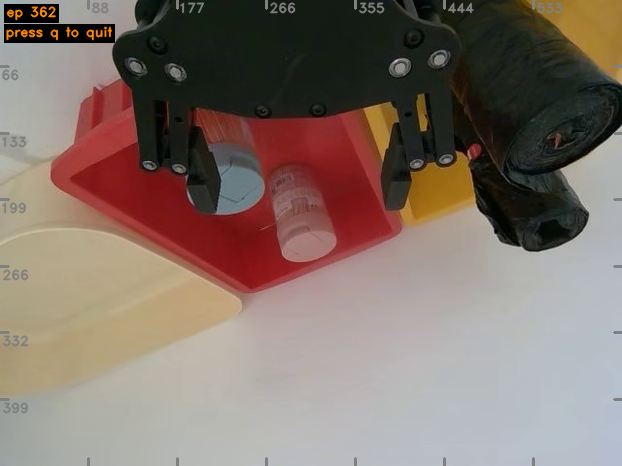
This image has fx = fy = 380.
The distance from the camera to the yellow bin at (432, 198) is 0.379 m.
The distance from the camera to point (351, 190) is 0.409 m.
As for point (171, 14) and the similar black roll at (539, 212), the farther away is the similar black roll at (539, 212).
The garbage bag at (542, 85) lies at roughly 0.135 m from the camera.
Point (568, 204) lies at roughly 0.216 m from the camera.
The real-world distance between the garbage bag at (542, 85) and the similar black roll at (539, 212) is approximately 0.105 m.
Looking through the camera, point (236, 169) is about 0.239 m away.
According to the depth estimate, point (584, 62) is 0.135 m from the camera.
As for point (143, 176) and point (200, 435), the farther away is point (200, 435).
